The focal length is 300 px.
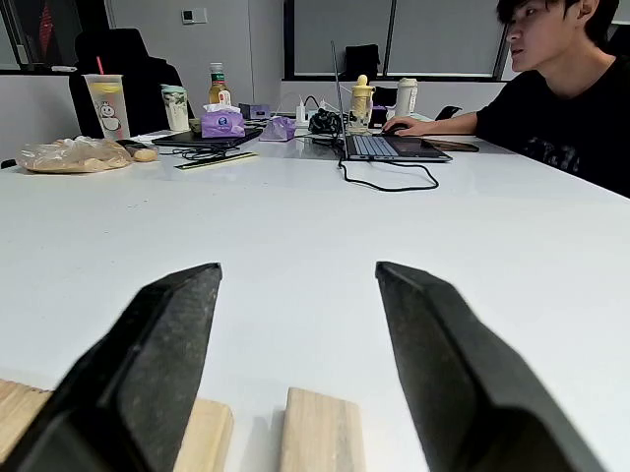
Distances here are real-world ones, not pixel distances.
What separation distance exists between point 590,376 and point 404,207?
0.263 m

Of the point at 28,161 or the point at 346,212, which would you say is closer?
the point at 346,212

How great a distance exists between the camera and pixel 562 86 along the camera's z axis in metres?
0.709

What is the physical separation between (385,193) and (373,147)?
321 millimetres

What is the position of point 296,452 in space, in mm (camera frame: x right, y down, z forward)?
(-5, 80, 119)

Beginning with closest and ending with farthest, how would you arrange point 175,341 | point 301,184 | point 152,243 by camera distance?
point 175,341 < point 152,243 < point 301,184

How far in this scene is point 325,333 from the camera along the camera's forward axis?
193 mm

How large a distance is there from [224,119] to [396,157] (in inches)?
18.74

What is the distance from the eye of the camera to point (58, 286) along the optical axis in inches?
9.18

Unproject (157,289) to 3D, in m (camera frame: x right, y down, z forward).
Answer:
(-0.036, 0.009, 0.072)

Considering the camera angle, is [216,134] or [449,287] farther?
[216,134]

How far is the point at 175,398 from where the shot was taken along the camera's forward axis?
0.226ft

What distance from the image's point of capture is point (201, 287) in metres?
0.087

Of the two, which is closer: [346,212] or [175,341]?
[175,341]

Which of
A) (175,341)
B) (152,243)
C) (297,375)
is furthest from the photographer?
(152,243)

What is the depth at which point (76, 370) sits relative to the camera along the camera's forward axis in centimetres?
5.4

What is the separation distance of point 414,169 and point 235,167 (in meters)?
0.350

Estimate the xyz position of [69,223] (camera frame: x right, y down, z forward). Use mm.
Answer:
(-268, -32, 334)

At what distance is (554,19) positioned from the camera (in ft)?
2.067

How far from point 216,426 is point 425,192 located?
42.3 cm

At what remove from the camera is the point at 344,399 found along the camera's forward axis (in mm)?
138

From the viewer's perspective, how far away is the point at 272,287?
235 mm

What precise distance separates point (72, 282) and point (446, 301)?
0.278 m
